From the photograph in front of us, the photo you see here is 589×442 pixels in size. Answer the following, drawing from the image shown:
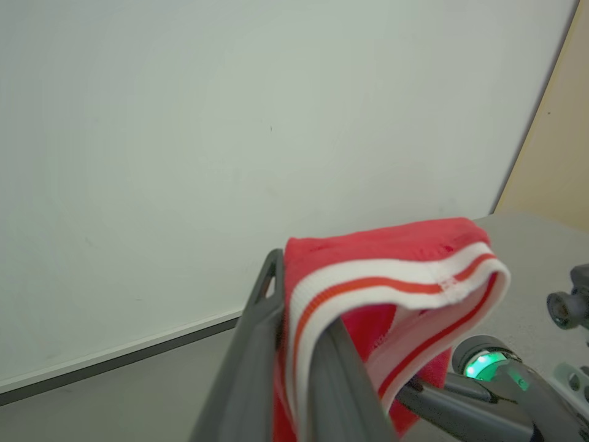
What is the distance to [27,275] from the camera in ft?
1.776

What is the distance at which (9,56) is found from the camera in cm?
42.3

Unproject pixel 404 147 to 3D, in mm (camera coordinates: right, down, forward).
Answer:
(362, -244, 1009)

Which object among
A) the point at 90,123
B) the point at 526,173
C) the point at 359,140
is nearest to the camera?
the point at 90,123

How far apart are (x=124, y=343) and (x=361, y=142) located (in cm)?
84.4

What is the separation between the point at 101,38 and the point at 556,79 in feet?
5.256

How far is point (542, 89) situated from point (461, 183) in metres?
0.590

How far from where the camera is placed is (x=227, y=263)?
0.800 meters

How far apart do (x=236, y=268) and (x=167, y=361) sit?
1.046ft

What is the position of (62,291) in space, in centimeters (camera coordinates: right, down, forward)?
(-48.5, 14.7, 58.9)

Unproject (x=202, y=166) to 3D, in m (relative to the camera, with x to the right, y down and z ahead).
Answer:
(-0.204, -0.122, 0.659)

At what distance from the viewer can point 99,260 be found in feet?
1.996

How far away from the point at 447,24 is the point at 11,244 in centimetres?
120.6

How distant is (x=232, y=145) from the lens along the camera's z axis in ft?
2.234

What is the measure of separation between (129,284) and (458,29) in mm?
1168

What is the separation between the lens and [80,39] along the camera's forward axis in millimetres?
465

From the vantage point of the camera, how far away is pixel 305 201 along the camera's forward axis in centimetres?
86.9

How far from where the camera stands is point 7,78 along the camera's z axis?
0.430m

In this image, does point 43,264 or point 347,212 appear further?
point 347,212

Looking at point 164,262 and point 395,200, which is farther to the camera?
point 395,200

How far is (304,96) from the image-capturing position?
0.734m

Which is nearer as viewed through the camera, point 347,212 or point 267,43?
point 267,43

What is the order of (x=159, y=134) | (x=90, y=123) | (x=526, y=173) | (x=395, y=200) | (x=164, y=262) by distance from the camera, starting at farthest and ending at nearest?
1. (x=526, y=173)
2. (x=395, y=200)
3. (x=164, y=262)
4. (x=159, y=134)
5. (x=90, y=123)
